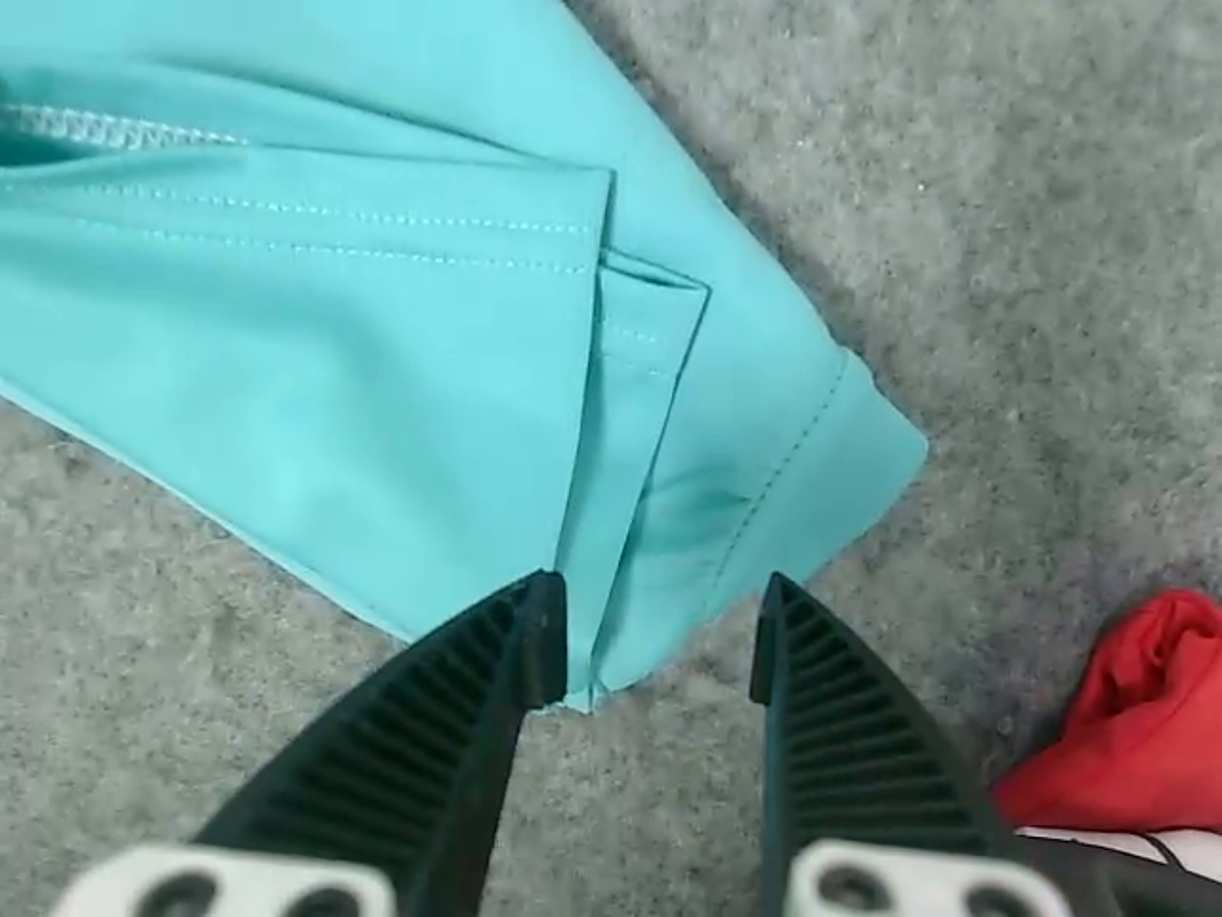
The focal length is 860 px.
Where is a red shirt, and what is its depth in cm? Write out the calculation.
Pixel: (1127, 719)
Edges: (1109, 631), (1109, 830)
Span in pixels = 830 - 631 = 199 px
True span ~ 4.5 cm
Distance = focal length * true span / span in pixels = 860 * 4.5 / 199 = 19.4 cm
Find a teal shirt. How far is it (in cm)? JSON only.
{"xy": [382, 325], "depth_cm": 17.3}
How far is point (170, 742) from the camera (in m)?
0.191
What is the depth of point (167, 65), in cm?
15.9
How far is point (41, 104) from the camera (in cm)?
15.7
